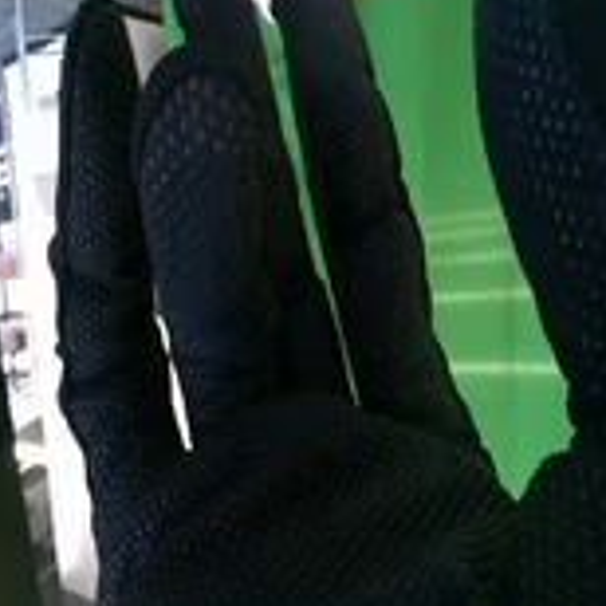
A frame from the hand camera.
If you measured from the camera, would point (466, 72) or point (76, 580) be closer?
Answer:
point (466, 72)
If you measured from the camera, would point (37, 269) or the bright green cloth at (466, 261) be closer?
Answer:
the bright green cloth at (466, 261)
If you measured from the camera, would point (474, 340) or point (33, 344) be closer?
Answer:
point (474, 340)
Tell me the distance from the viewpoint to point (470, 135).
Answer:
711 millimeters
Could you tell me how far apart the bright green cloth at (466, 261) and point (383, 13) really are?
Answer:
267 millimeters
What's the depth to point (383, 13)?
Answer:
741 millimeters
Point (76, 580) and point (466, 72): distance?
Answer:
3944 millimeters
